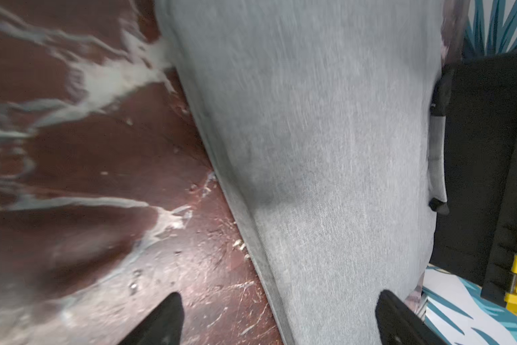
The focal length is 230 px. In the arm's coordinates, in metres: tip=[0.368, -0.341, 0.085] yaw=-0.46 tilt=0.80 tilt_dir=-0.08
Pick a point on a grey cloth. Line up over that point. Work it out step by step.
Grey cloth: at (308, 57)
Spot straight below the gripper: (214, 248)
Offset right in the picture ≈ 0.039 m
Offset up in the picture ≈ 0.100 m
Picture right, in the arm's axes = (cos(yaw), sin(yaw)) = (cos(-0.46), sin(-0.46)) = (0.896, -0.444)
Picture up, in the arm's axes = (-sin(yaw), cos(yaw)) = (0.444, 0.896)
Move = offset right × picture right + offset up × picture up = 0.039 × (0.896, -0.444) + 0.100 × (0.444, 0.896) = (0.079, 0.072) m
Target = tip + move = (0.368, -0.341) + (0.079, 0.072) = (0.447, -0.269) m
Distance to move = √(0.079² + 0.072²) = 0.107 m
Lined up already (within 0.02 m)? 0.107 ≥ 0.02, so no
